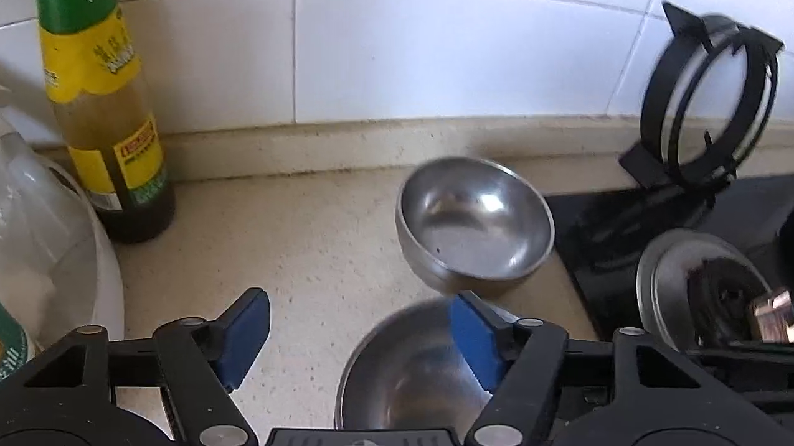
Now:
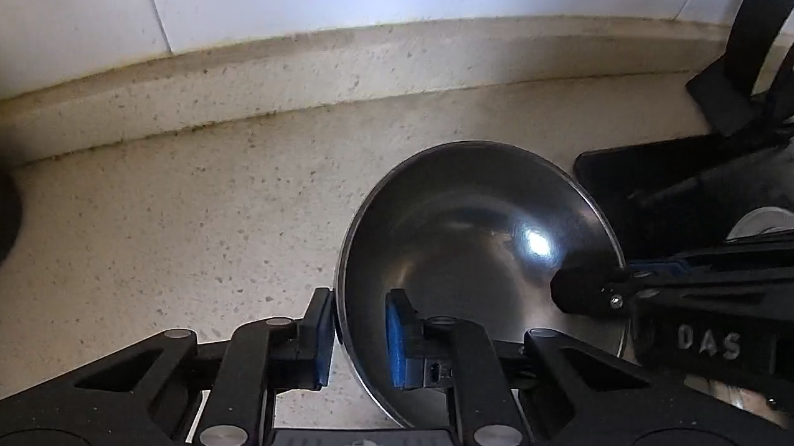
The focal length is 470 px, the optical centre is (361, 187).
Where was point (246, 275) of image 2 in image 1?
[336, 250]
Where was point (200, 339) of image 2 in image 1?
[306, 283]
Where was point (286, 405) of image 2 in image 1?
[361, 320]
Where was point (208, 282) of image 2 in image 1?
[312, 252]
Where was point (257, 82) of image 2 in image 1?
[345, 145]
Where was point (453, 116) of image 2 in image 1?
hidden
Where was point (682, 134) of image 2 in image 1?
[616, 188]
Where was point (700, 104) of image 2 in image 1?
[629, 171]
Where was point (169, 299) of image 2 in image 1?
[286, 260]
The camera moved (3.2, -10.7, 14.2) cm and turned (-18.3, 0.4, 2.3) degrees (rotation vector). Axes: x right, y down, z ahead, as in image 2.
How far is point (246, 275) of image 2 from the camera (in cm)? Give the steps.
Match in image 1: (336, 250)
Lens distortion: small
Without the rotation = (336, 250) rotated by (18.3, -0.4, -2.3) degrees = (332, 100)
Shift in y = 100 − 275 = -175 px
Pixels from centre = 100 − 187 = -87 px
Depth = (focal length × move down − pixels from centre × move ahead) / shift = (470 × (-10.7) − (-87) × 14.2) / (-175) = (-5029 − (-1235.4)) / (-175) = -3793.6 / (-175) = 21.7 cm
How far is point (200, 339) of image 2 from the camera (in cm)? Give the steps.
Match in image 1: (306, 283)
Lens distortion: too large to triangulate
Depth ≈ 19.6 cm
